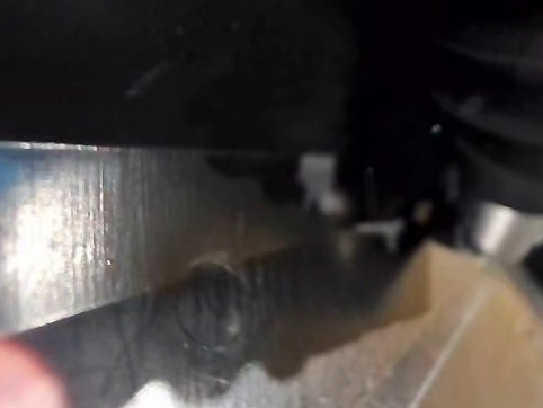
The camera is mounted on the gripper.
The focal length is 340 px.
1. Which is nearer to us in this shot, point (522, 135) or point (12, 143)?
Point (522, 135)
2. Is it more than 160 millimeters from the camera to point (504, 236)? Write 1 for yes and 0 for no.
0
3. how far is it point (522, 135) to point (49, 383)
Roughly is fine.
97 millimeters
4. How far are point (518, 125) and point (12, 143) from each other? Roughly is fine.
106 millimeters
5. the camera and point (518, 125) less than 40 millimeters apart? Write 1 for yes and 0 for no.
0
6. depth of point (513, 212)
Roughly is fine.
69 millimeters
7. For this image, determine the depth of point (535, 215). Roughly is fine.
67 millimeters
